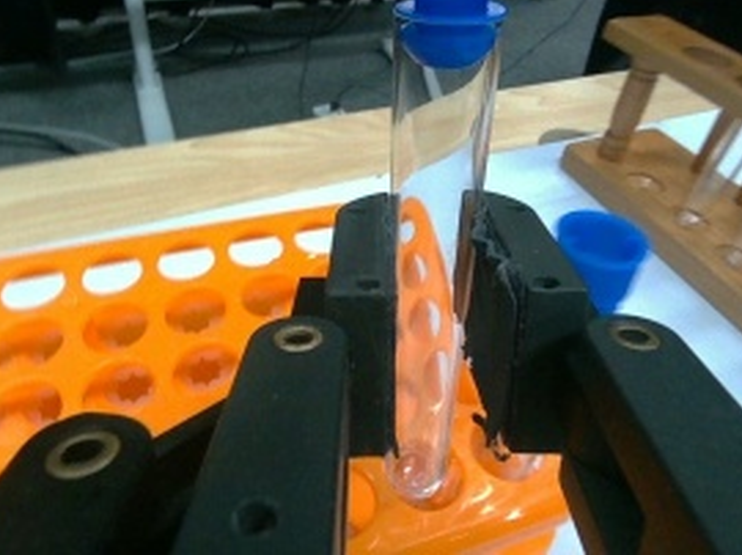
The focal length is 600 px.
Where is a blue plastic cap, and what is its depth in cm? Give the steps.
Location: (603, 240)
Edges: (585, 210), (628, 286)
Apparent size = √((628 - 585)² + (286 - 210)²) = 87 px
Real size ≈ 1.6 cm
Depth = focal length · real size / apparent size = 600 · 1.6 / 87 = 11.0 cm
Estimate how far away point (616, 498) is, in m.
0.067
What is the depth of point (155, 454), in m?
0.061
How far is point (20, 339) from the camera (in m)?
0.166
